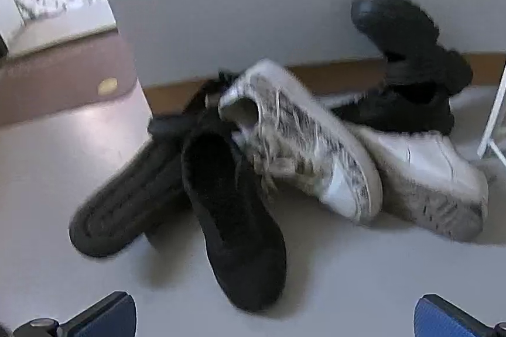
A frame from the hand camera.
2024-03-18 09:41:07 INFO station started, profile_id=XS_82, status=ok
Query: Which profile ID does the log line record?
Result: The log line records the profile ID XS_82.
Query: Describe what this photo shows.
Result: Several black and white shoes lie in an untidy pile on a pale, smooth floor, next to a light-coloured vertical surface. Some are upright, while others are tipped over or stacked on each other. Parts of a blue and black gripper show at the bottom corners.
Query: How wide does the black knit sneaker @ column 233, row 219 measure, in m? Digits only.
Result: 0.101
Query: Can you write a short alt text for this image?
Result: A jumble of footwear on a pale floor, seen from a gripper's camera.
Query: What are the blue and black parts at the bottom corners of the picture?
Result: Parts of the gripper
Query: How far do you reckon the patterned white sneaker @ column 300, row 150 is from the black knit sneaker @ column 233, row 219, in m? Digits only.
Result: 0.139
